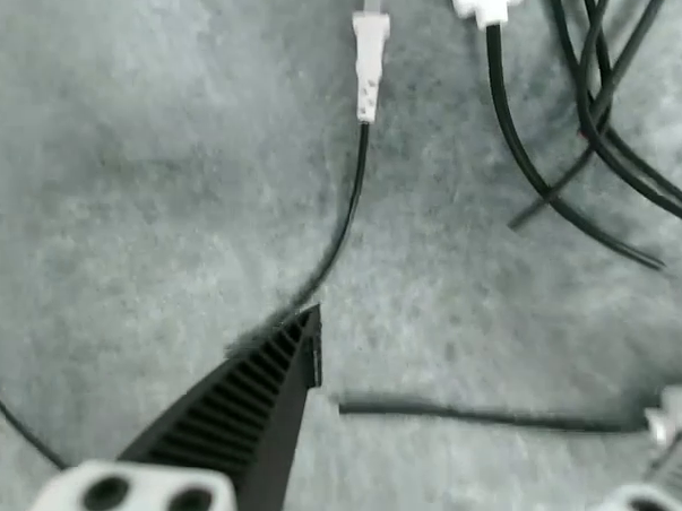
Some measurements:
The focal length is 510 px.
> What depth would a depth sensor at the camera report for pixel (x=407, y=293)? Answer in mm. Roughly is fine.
220 mm
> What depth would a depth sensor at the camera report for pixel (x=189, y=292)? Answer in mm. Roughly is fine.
237 mm
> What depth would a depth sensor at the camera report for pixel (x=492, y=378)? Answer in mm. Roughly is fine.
218 mm
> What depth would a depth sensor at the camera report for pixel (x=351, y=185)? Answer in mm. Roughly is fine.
220 mm
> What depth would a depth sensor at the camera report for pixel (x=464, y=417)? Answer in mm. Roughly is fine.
222 mm
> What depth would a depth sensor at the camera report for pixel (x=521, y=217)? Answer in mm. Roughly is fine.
208 mm
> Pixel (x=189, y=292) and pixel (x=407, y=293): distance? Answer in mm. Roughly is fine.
100 mm
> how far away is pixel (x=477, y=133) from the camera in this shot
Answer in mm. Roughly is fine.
210 mm
